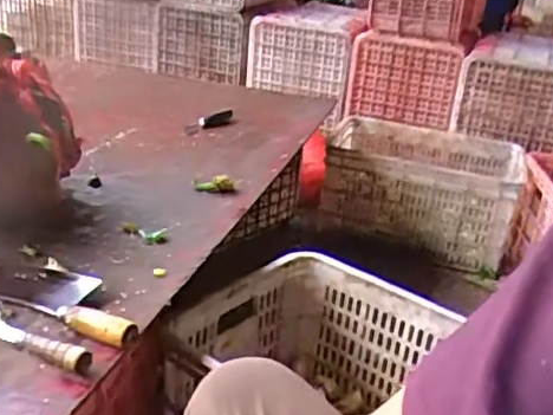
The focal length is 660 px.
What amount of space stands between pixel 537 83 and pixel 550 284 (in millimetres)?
1622

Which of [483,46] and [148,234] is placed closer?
[148,234]

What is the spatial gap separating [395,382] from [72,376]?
21.85 inches

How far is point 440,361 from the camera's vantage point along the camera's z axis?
33.2 centimetres

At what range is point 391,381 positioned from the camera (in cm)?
105.7

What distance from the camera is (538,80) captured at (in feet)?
5.699

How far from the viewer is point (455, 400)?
303mm

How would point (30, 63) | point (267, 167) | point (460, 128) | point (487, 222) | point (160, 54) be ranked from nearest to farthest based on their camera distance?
point (30, 63) < point (267, 167) < point (487, 222) < point (460, 128) < point (160, 54)

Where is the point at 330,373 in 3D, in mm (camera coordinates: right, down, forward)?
(92, 284, 1133)

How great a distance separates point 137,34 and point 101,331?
5.003 feet

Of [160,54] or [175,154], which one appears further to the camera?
[160,54]

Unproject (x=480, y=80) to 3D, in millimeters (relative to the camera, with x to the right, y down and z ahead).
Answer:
(554, -343, 1793)

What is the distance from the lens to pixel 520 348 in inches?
10.65

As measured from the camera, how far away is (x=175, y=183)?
1.127 metres

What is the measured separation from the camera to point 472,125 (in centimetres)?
180.9

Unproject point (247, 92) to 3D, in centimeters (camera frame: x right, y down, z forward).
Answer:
(-7.2, -28.5, 163.9)

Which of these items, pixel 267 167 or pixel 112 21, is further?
pixel 112 21

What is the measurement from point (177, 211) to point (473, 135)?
1056 mm

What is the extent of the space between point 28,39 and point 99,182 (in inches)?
64.75

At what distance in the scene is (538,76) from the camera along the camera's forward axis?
5.704ft

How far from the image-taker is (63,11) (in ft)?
7.661

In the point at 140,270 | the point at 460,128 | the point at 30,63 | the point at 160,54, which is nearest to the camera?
the point at 140,270
